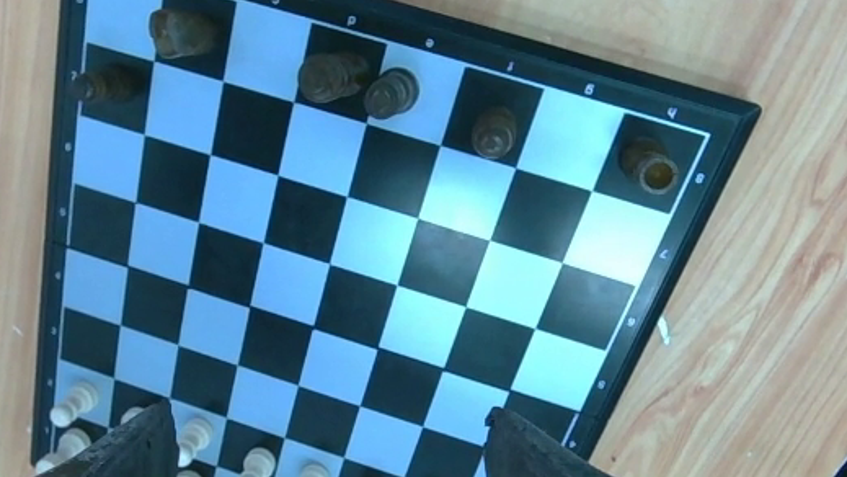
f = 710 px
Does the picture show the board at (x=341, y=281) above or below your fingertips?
above

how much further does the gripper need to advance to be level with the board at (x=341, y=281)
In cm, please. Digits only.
14.0

